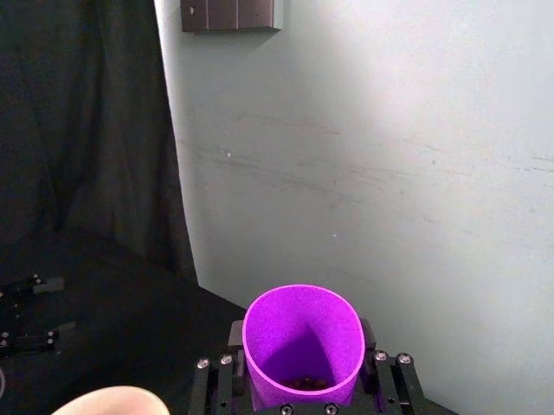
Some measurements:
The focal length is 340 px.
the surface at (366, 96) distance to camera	0.667 meters
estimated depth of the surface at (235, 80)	0.827 meters
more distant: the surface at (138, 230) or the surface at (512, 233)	the surface at (138, 230)
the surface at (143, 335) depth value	0.540 meters
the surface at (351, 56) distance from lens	0.660 meters
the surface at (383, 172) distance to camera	0.693 meters
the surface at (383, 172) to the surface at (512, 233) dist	0.250 meters
